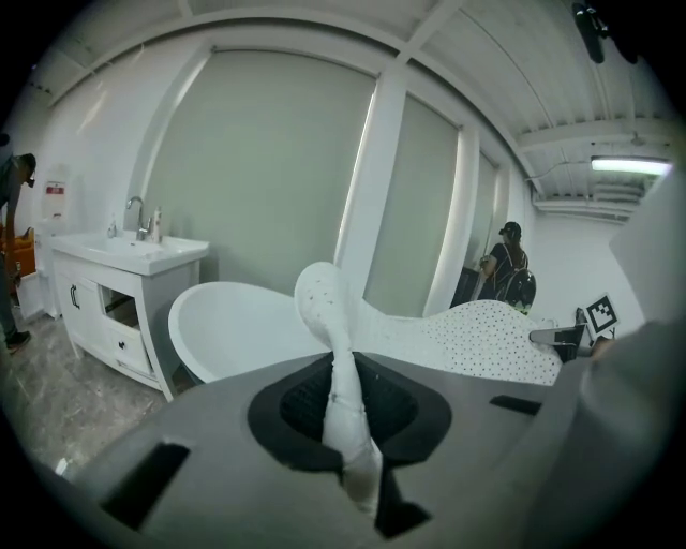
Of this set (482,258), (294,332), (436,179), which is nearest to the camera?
(294,332)

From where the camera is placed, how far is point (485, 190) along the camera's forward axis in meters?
1.442

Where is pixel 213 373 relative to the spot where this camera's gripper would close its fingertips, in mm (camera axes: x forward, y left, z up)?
(178, 317, -184)

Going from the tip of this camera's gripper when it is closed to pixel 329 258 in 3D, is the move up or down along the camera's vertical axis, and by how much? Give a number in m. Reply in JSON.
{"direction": "up", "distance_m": 0.164}

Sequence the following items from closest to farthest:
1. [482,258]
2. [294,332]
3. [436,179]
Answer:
[294,332]
[436,179]
[482,258]

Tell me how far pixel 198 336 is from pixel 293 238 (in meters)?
0.784

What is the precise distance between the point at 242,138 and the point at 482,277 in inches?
94.58

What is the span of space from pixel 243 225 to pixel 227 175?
0.363 m

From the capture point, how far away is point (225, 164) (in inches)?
31.34

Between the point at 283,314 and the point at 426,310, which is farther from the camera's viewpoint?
the point at 426,310

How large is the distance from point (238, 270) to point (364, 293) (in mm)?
954

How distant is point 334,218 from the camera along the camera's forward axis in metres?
1.078

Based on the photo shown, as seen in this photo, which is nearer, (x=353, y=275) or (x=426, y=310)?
(x=353, y=275)

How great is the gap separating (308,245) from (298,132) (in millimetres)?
798

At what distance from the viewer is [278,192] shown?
0.940m

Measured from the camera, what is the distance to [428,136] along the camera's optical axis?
3.664 ft

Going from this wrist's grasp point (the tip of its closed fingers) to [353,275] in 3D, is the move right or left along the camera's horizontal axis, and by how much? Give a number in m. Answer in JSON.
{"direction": "right", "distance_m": 0.060}

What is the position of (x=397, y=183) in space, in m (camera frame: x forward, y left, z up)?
(1.154, -0.430, 0.724)

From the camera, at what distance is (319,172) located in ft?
3.208

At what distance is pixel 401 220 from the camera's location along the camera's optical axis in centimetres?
123.7

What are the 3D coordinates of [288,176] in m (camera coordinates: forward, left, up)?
(0.933, 0.355, 0.644)

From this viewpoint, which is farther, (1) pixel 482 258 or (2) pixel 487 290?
(1) pixel 482 258

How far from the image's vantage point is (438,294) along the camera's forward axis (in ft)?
4.624

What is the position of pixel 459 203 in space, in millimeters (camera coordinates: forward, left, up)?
(1266, -1102, 678)

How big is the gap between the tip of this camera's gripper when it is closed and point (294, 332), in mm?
822

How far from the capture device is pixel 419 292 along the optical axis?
146.5 cm

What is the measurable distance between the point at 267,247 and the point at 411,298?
1294 mm
